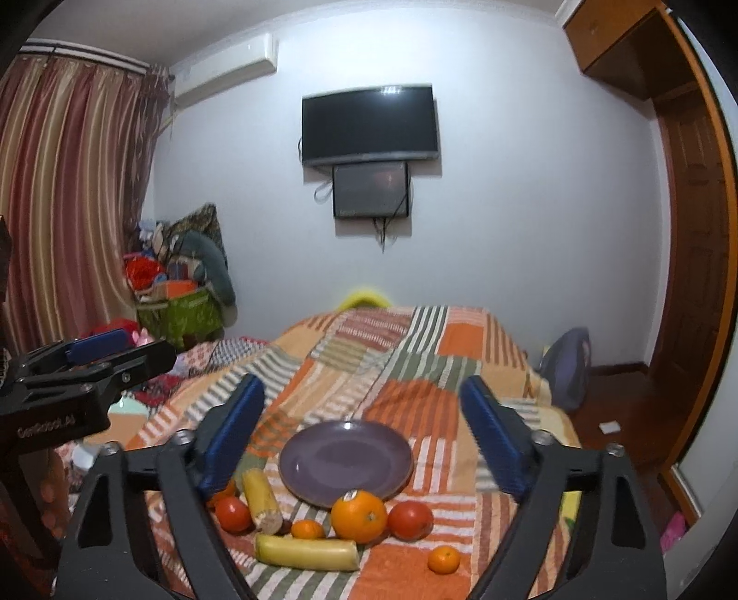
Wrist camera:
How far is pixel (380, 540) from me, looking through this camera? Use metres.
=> About 0.236 metres
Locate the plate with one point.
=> (295, 466)
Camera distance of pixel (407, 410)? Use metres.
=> About 0.492 metres
